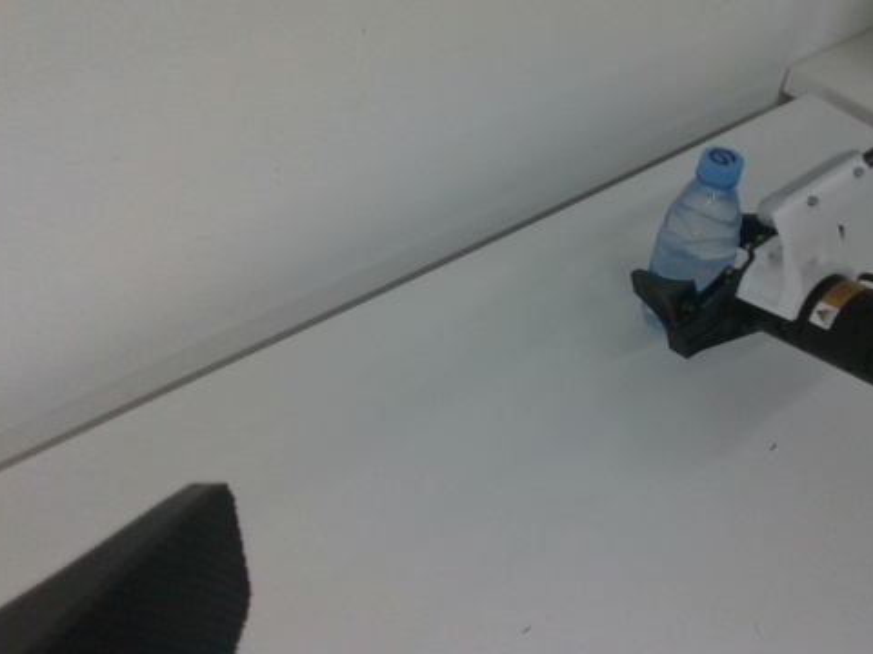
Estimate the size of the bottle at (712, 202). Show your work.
Physical size ≈ 10.5 cm
Endpoints: (685, 278), (731, 152)
Size in pixels = √((731 - 685)² + (278 - 152)²) = 134 px
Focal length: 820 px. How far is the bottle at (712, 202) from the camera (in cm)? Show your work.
Distance from the camera = focal length · physical size / size in pixels = 820 · 10.5 / 134 = 64.3 cm
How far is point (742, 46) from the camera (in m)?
0.907
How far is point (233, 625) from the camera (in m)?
0.117
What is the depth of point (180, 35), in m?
0.519
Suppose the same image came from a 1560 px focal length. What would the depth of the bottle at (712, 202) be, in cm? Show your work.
Distance from the camera = focal length · physical size / size in pixels = 1560 · 10.5 / 134 = 122.2 cm
